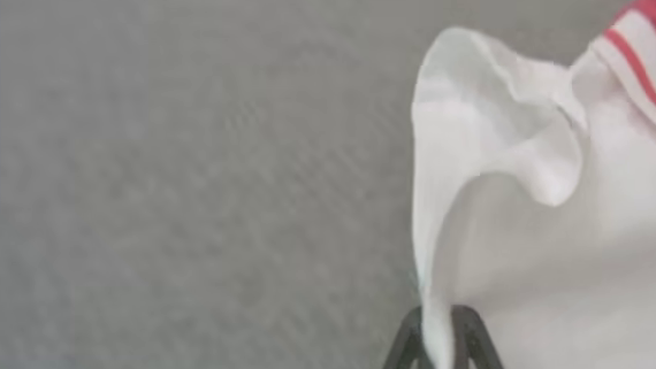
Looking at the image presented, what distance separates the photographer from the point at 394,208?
0.469ft

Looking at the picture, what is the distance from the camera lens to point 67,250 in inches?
5.24

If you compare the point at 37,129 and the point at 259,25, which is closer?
the point at 37,129

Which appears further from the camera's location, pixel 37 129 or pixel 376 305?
pixel 37 129

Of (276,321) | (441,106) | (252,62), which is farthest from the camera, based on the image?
(252,62)

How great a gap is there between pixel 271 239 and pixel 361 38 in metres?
0.082

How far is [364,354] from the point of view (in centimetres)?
11.8

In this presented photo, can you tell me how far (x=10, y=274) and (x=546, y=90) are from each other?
130mm

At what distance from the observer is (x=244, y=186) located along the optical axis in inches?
5.74

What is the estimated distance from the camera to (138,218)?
139 mm

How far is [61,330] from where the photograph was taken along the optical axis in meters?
0.121

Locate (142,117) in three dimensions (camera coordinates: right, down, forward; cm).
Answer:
(-4.6, -1.6, 16.1)

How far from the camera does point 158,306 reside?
124mm

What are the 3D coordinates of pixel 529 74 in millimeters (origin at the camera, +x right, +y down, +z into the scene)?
(53, -30, 148)

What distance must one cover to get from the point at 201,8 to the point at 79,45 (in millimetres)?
37

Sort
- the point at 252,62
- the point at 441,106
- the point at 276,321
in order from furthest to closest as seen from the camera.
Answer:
the point at 252,62
the point at 441,106
the point at 276,321

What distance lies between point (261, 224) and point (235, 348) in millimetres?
32

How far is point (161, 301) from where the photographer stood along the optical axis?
125 millimetres

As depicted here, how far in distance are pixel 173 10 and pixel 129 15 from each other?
12mm

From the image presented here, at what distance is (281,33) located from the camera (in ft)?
0.616

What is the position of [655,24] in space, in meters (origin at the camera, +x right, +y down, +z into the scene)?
(0.088, -0.044, 0.146)

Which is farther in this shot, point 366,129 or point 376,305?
point 366,129

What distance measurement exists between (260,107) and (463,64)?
0.056 m
